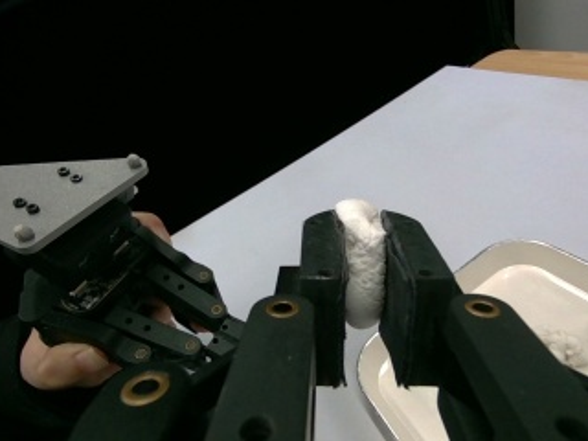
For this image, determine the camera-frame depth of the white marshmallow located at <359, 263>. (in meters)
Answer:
roughly 0.092 m
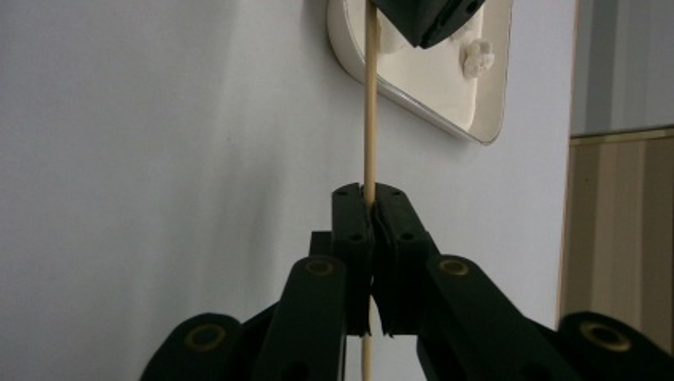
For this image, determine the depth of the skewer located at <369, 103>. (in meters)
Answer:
roughly 0.082 m
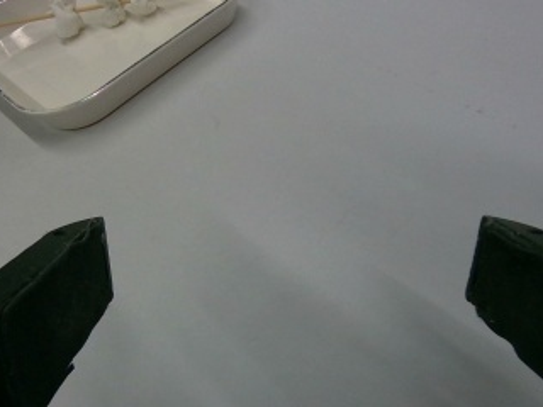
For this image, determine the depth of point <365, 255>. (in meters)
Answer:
roughly 0.131 m
